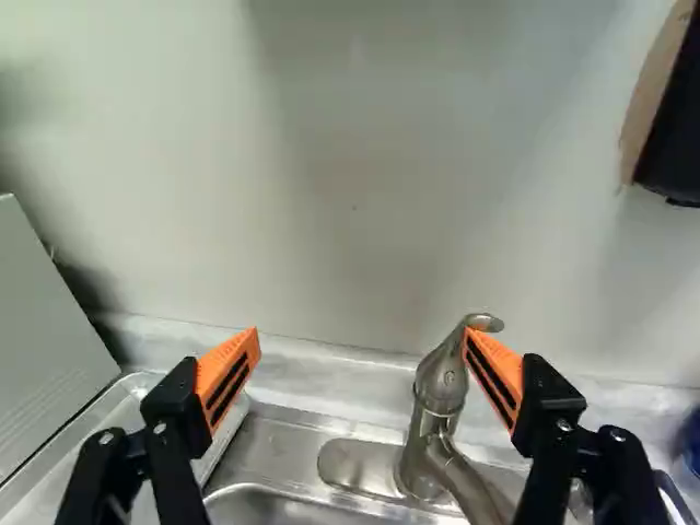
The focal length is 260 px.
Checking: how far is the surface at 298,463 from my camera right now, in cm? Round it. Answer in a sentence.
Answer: In camera coordinates, the surface at 298,463 has a depth of 33 centimetres.
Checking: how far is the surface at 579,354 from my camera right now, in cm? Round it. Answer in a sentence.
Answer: In camera coordinates, the surface at 579,354 has a depth of 31 centimetres.
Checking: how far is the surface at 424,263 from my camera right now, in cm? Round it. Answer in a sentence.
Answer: In camera coordinates, the surface at 424,263 has a depth of 29 centimetres.
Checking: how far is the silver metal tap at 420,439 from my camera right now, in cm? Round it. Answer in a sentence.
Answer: In camera coordinates, the silver metal tap at 420,439 has a depth of 25 centimetres.
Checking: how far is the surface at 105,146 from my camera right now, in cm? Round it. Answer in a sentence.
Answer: In camera coordinates, the surface at 105,146 has a depth of 30 centimetres.
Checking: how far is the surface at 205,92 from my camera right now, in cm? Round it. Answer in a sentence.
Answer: In camera coordinates, the surface at 205,92 has a depth of 25 centimetres.
